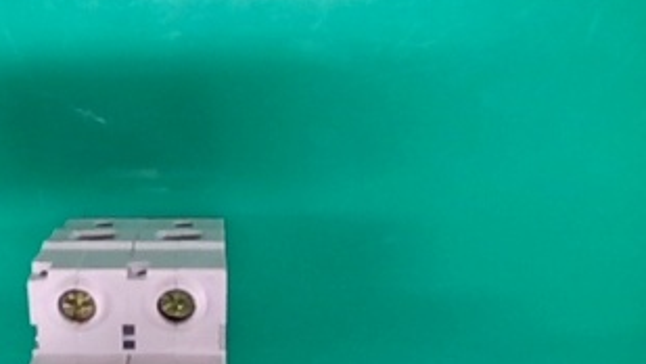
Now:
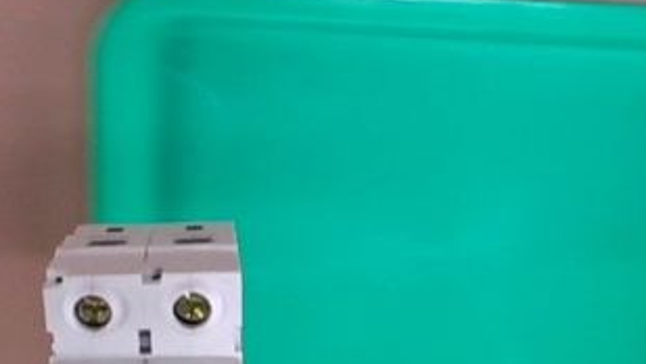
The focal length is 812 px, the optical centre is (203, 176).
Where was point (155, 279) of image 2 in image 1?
moved
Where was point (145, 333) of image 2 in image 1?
moved
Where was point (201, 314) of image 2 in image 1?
moved
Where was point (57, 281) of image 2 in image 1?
moved
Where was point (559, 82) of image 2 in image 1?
out of view
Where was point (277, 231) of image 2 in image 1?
out of view
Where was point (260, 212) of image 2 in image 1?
out of view
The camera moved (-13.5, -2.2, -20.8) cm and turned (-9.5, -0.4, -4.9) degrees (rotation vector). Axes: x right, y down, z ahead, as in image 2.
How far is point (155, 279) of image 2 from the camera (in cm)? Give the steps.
Match in image 1: it moved, so can't triangulate
Estimated depth ≈ 14.2 cm
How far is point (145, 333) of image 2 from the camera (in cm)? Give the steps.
Match in image 1: it moved, so can't triangulate
Estimated depth ≈ 14.3 cm
